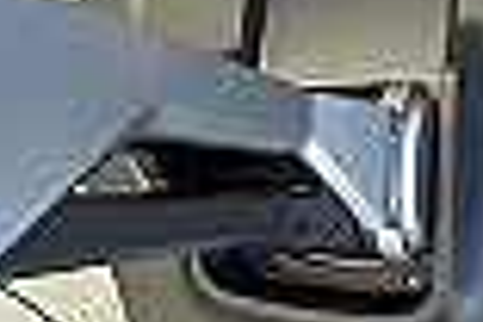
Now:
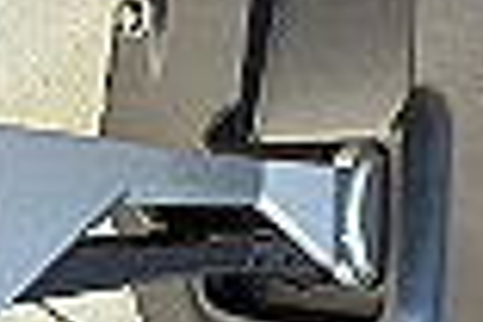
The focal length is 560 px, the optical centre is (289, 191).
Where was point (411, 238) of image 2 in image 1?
[466, 202]
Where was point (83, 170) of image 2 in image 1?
[92, 75]
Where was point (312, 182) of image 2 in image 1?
[366, 125]
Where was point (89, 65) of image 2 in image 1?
hidden
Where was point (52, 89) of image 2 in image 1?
hidden
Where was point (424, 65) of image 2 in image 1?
out of view
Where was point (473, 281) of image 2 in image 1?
out of view
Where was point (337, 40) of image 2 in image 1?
out of view
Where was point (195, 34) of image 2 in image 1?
out of view
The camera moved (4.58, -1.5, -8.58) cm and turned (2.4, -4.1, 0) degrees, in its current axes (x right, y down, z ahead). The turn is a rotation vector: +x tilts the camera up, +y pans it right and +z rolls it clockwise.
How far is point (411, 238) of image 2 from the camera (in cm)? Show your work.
Match in image 1: (466, 202)
Lens distortion: small
Corrected for the turn = (466, 202) rotated by (-2.4, 4.1, 0) degrees = (512, 226)
Shift in x = 512 - 411 = 101 px
Pixels from centre = 512 - 289 = 223 px
Depth = (focal length * move right - pixels from centre * move ahead) / shift = (560 * 4.58 - 223 * (-8.58)) / 101 = (2564.8 - (-1913.34)) / 101 = 4478.14 / 101 = 44.3 cm
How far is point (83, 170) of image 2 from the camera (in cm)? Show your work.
Match in image 1: (92, 75)
Lens distortion: small
Corrected for the turn = (92, 75) rotated by (-2.4, 4.1, 0) degrees = (137, 102)
Shift in y = 102 - 170 = -68 px
Pixels from centre = 102 - 191 = -89 px
Depth = (focal length * move down - pixels from centre * move ahead) / shift = (560 * (-1.5) - (-89) * (-8.58)) / (-68) = (-840 - 763.62) / (-68) = -1603.62 / (-68) = 23.6 cm
